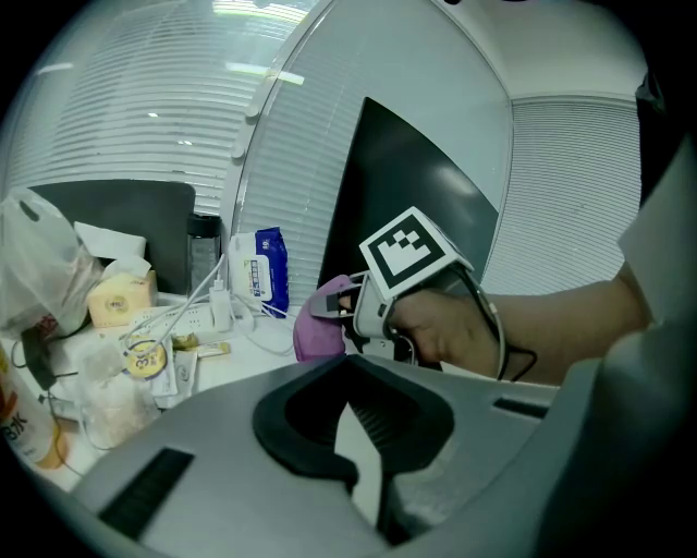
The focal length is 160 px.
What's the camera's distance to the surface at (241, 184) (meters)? 0.285 m.
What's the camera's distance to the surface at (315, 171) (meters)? 0.350 m.
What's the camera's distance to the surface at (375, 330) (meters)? 0.132 m.
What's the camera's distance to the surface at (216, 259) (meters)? 0.286 m.
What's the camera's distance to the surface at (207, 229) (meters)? 0.239 m.
